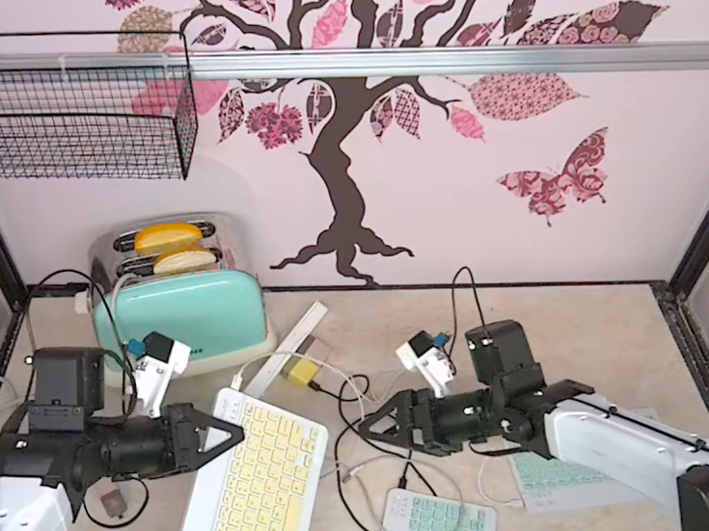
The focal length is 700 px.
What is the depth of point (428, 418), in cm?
79.8
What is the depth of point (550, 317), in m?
1.195
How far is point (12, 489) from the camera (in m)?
0.541
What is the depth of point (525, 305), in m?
1.218
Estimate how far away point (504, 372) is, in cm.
75.5
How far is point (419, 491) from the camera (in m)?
0.980
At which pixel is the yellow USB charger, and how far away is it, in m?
(300, 370), 1.089 m
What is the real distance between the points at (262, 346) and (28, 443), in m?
0.566
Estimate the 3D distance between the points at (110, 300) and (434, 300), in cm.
55.7
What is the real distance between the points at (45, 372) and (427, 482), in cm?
56.6
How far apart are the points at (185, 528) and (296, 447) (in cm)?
16.0
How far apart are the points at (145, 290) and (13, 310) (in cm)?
41.9
